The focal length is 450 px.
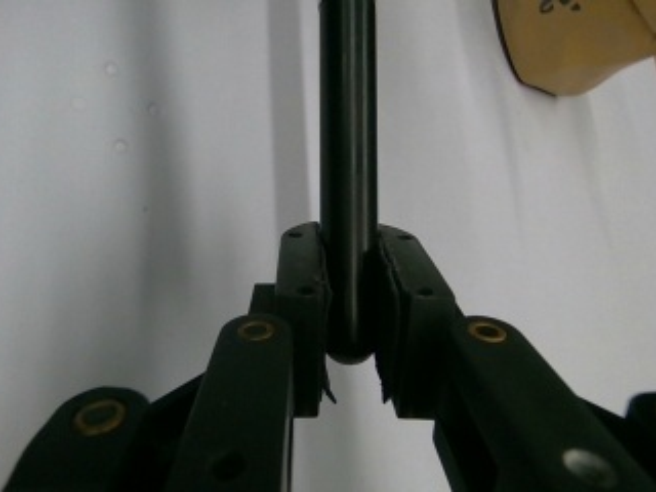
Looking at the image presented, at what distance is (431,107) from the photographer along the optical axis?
19.3 centimetres

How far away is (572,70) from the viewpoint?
0.233 meters

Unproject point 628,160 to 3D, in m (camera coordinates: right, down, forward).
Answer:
(0.204, -0.058, 0.312)

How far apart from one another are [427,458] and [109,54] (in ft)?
0.509

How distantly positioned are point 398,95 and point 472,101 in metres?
0.051

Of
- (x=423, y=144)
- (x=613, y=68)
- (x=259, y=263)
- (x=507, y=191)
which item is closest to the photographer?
(x=259, y=263)

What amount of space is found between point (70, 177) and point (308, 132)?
0.247 feet

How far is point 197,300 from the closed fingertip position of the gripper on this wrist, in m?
0.038

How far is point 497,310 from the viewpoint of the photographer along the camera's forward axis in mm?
188

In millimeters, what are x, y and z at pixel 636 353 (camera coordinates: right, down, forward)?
(171, 60, 255)

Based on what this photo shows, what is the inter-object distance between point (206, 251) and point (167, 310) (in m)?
0.019

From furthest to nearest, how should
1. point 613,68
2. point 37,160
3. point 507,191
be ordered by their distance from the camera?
1. point 613,68
2. point 507,191
3. point 37,160

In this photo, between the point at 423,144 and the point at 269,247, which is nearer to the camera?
the point at 269,247

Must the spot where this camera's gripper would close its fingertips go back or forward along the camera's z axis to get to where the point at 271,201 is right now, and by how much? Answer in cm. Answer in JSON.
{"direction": "forward", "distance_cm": 2.3}

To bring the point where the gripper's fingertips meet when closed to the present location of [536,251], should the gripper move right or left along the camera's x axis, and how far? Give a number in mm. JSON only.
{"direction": "right", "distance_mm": 95}

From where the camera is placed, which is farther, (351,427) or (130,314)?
(351,427)

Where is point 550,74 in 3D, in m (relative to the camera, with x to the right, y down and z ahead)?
(0.116, -0.090, 0.237)

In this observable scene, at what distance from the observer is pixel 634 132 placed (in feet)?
1.085

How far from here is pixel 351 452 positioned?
132 mm

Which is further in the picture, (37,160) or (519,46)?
(519,46)

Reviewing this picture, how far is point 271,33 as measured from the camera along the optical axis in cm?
15.0

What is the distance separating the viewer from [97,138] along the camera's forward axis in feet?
0.359

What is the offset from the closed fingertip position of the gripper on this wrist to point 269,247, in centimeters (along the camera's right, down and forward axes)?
(-2.1, -0.6, 1.9)

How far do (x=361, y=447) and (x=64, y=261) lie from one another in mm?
97

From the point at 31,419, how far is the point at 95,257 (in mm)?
37

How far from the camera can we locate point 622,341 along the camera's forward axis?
0.815 feet

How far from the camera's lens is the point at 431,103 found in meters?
0.194
